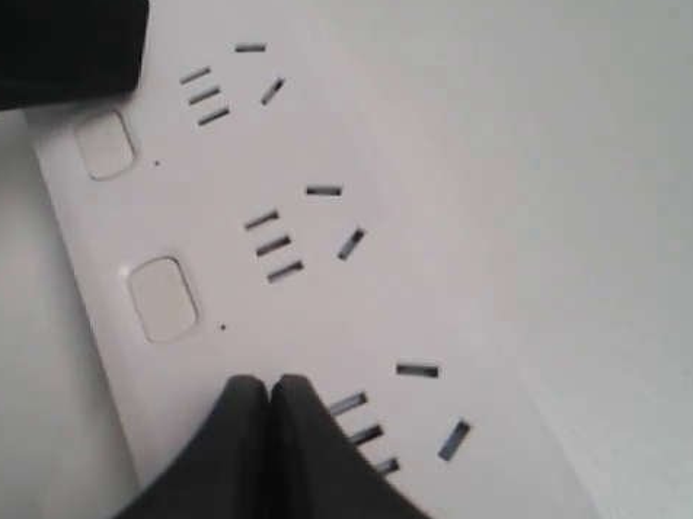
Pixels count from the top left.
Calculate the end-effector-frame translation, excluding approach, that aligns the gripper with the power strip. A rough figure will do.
left: 5 millimeters; up: 28 millimeters

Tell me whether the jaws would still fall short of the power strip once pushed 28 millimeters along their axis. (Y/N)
Y

